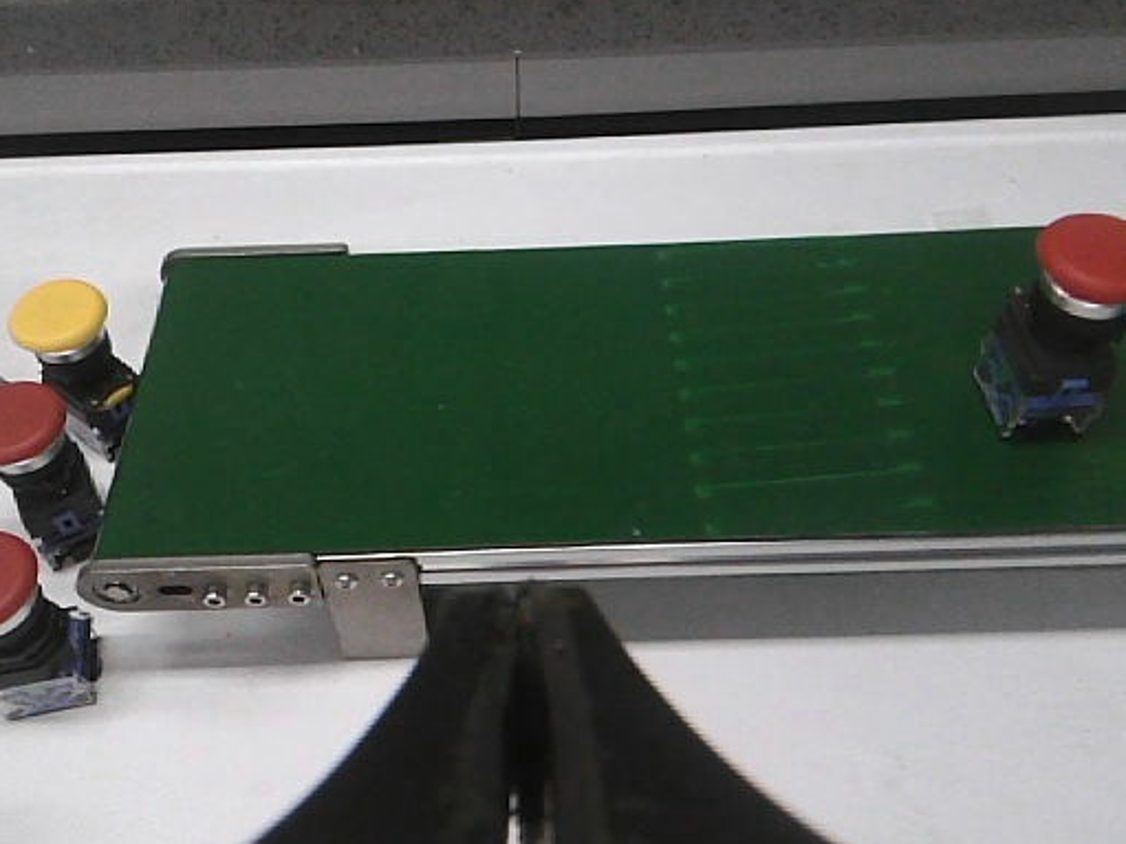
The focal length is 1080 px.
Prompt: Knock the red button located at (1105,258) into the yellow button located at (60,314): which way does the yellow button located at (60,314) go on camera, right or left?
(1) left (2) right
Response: (1)

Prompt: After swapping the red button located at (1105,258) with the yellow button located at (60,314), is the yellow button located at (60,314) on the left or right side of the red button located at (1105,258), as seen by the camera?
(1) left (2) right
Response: (2)

